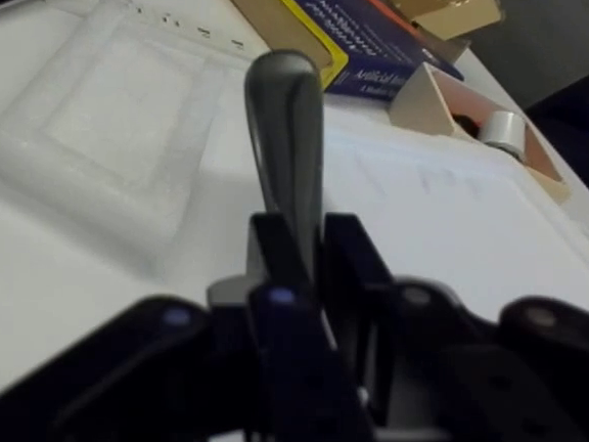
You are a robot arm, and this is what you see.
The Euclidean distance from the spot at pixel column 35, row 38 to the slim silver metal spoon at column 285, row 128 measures 0.400 meters.
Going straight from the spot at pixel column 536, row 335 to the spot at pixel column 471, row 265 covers 0.244 meters.
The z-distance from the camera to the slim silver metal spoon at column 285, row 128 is 0.178 meters.
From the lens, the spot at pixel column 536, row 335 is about 0.125 meters away.
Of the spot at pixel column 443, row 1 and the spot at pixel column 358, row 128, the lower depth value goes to the spot at pixel column 358, row 128.
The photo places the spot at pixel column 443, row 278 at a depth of 0.337 meters.
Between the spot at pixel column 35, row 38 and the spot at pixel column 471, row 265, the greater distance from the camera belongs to the spot at pixel column 35, row 38.
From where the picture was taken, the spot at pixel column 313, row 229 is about 0.177 meters away.
